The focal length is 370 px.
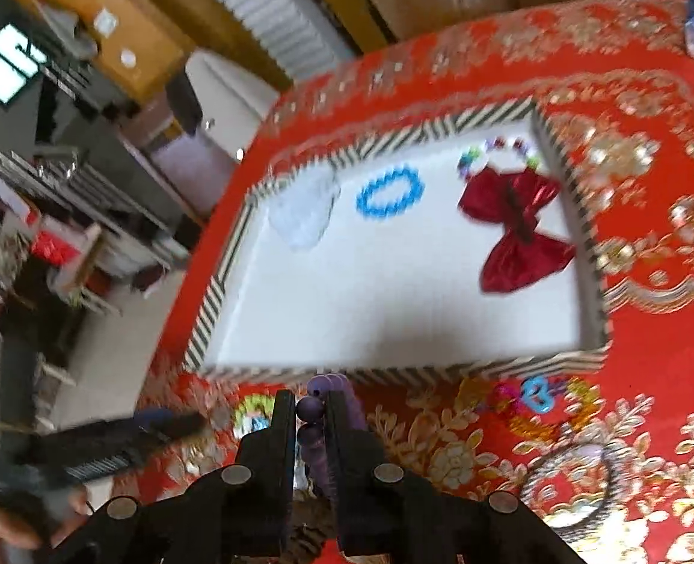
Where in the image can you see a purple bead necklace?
(310, 410)

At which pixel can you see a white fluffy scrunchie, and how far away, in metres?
(304, 211), 0.340 metres

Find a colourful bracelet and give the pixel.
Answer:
(531,400)

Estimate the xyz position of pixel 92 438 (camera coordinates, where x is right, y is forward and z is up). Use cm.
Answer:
(-14.7, 16.5, -9.1)

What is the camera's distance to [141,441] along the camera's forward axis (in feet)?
0.608

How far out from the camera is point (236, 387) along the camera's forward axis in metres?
0.310

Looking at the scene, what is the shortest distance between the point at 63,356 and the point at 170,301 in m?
1.512

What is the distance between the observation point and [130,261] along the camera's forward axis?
2455 millimetres

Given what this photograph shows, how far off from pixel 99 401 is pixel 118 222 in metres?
1.173

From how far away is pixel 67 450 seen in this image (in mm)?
146

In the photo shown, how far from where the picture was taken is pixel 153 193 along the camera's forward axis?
7.123 ft

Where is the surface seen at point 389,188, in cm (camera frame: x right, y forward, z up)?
(4.2, 34.2, 8.8)

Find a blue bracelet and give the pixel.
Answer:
[388, 196]

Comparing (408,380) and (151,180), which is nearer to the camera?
(408,380)

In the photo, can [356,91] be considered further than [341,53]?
No

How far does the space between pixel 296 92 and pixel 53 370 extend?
2.962 meters

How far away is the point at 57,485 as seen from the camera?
0.138 metres

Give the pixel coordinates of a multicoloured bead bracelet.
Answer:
[496,154]

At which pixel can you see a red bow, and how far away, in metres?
(514, 229), 0.232 metres

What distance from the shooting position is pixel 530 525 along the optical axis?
0.185 feet

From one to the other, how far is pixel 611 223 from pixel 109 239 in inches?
107.84

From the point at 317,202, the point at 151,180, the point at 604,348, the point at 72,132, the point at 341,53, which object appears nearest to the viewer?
the point at 604,348

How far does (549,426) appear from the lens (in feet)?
0.570
